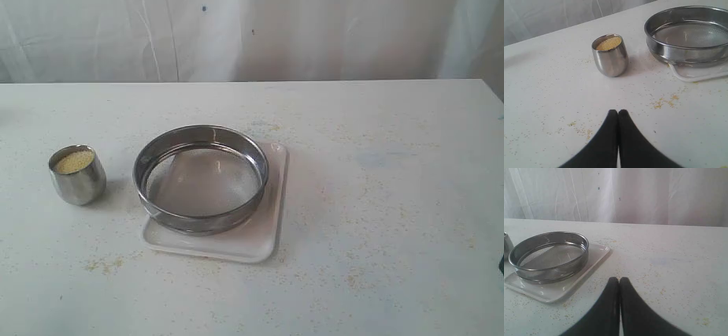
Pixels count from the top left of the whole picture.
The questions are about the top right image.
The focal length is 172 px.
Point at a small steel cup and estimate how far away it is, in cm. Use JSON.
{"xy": [610, 56], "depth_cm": 33.4}
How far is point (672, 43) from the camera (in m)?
0.43
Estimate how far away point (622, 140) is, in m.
0.08
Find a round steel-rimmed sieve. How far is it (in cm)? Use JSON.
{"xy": [687, 33], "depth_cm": 45.1}
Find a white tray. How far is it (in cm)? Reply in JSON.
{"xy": [700, 73], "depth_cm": 33.9}
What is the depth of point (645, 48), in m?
0.45
